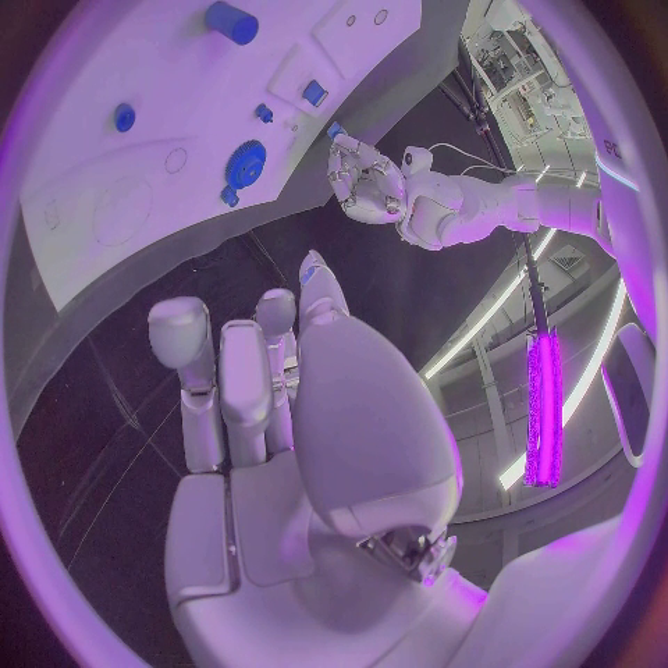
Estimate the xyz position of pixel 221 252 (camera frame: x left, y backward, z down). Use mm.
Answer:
(535, -823, -328)

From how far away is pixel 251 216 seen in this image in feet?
1.117

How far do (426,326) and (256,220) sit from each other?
45.89 inches

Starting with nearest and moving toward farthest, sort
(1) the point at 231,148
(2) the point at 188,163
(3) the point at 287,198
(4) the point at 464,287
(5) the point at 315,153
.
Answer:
(2) the point at 188,163 → (1) the point at 231,148 → (5) the point at 315,153 → (3) the point at 287,198 → (4) the point at 464,287

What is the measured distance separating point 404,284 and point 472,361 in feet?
7.738

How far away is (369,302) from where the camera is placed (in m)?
1.170

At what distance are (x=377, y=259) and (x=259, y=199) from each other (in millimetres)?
884

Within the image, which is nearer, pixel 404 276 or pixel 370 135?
pixel 370 135

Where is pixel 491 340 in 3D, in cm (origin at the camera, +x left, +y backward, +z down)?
(-280.0, -247.1, 9.1)

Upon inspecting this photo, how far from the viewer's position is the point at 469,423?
213.6cm

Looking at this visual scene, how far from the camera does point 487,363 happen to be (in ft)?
6.410

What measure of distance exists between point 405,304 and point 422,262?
0.239 m

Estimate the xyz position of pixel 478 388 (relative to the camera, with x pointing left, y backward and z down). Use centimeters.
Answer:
(-220.3, -218.1, 65.1)

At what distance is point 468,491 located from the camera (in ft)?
6.065

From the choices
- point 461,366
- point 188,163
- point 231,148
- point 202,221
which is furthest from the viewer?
point 461,366

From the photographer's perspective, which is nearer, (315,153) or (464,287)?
(315,153)

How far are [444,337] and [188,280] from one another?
1.536m

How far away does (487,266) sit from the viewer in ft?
3.229

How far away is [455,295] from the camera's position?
1080 millimetres

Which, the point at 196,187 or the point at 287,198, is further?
the point at 287,198

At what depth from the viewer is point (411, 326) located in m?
1.188

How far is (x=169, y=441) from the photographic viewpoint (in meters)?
0.469

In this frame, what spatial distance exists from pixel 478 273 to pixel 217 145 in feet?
4.742
